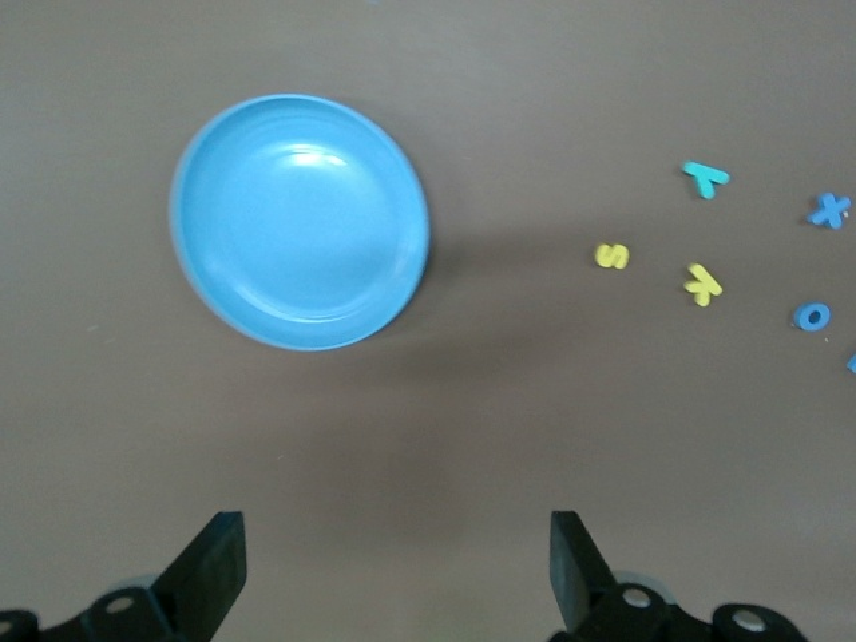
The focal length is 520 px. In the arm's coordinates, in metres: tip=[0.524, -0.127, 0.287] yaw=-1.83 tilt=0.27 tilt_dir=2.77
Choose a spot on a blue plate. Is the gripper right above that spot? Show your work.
Blue plate: pixel (301, 221)
Where the gripper would land: (429, 280)
Gap right in the image ≈ -0.102 m
Gap up in the image ≈ 0.052 m
Image right, in the arm's axes = (cos(yaw), sin(yaw)) = (cos(-1.83), sin(-1.83)) = (-0.256, -0.967)
Image up, in the arm's axes = (-sin(yaw), cos(yaw)) = (0.967, -0.256)
Move = gap right * image right + gap up * image up = -0.102 * (-0.256, -0.967) + 0.052 * (0.967, -0.256) = (0.076, 0.085) m
Target = tip + move = (0.524, -0.127) + (0.076, 0.085) = (0.600, -0.042) m
Distance to move = sqrt(0.076^2 + 0.085^2) = 0.114 m
Lined up (within 0.02 m)? 0.114 >= 0.02, so no
